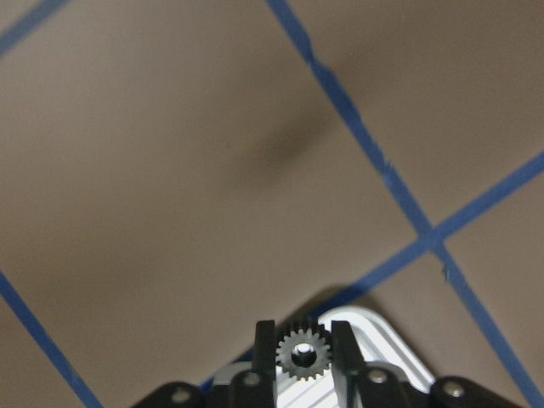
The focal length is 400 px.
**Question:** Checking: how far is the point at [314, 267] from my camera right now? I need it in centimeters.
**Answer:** Around 25.2 cm.

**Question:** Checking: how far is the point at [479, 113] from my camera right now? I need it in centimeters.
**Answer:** Around 23.5 cm.

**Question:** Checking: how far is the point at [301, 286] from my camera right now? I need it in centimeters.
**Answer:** Around 25.4 cm.

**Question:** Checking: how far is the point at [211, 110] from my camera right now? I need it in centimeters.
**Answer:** Around 24.3 cm.

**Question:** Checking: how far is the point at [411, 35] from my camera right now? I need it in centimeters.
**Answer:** Around 23.2 cm.

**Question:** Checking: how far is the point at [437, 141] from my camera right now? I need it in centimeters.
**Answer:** Around 23.8 cm.

